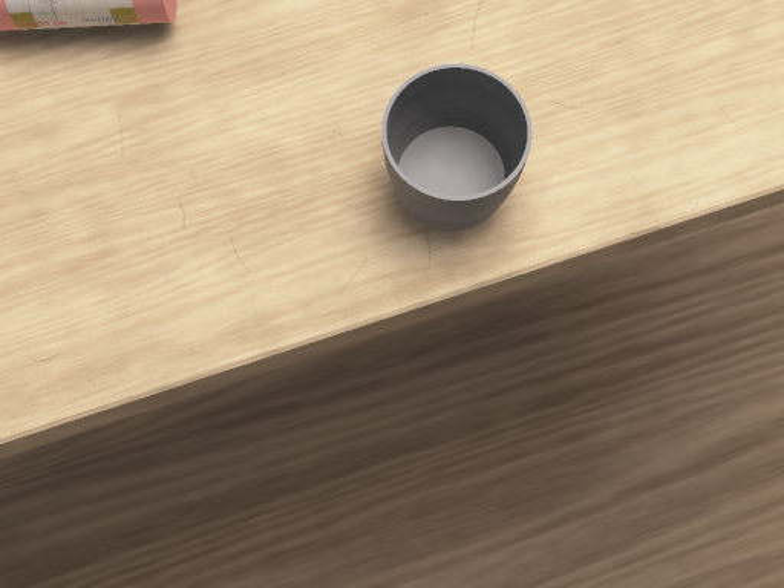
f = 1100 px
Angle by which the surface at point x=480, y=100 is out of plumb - 6°
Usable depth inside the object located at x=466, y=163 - 50 mm
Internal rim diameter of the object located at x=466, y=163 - 63 mm
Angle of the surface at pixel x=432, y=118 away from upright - 10°
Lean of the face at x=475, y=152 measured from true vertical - 90°
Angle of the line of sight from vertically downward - 17°
